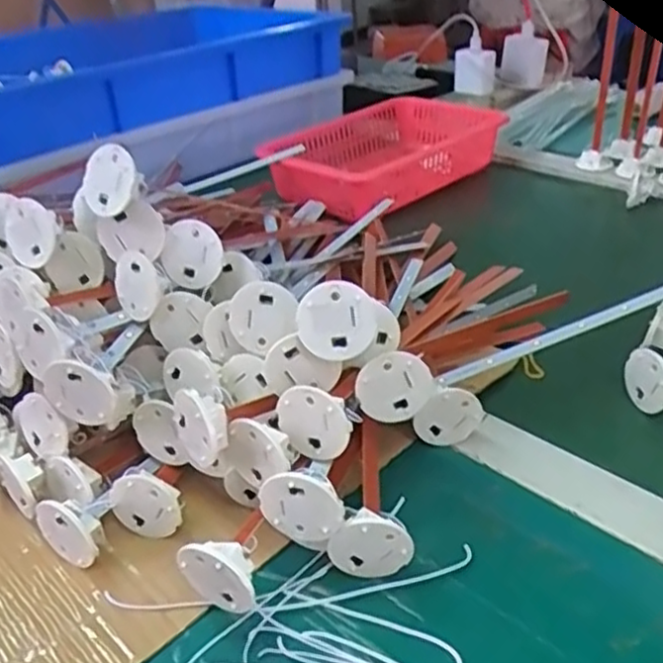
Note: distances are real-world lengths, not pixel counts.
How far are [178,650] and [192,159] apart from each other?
1.833 ft

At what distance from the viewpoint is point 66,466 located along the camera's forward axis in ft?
1.19

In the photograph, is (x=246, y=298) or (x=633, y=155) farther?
(x=633, y=155)

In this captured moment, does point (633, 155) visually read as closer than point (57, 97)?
No

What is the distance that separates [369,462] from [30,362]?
0.584ft

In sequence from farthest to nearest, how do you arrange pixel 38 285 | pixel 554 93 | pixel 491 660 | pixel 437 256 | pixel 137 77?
1. pixel 554 93
2. pixel 137 77
3. pixel 437 256
4. pixel 38 285
5. pixel 491 660

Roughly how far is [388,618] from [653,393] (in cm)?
21.5

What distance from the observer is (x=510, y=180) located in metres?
0.80

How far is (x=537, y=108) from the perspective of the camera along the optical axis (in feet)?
2.93

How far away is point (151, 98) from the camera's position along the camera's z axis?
0.71m

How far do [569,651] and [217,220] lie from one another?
0.40m

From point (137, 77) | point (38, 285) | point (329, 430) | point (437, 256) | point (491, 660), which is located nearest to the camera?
point (491, 660)

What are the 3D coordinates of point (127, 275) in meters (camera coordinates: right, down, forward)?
(-0.112, -0.031, 0.383)

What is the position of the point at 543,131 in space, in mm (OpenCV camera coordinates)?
(255, -241, 842)

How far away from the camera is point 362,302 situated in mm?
334

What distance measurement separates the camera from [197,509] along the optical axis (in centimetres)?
37.2

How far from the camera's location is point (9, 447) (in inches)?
15.30

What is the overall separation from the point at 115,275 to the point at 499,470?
241 millimetres

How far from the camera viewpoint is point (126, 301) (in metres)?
0.39

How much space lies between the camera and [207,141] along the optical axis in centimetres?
76.8

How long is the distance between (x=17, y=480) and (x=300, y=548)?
15.0 centimetres

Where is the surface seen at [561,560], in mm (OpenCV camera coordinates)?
(111, 110, 337)

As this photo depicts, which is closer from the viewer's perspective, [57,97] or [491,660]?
[491,660]
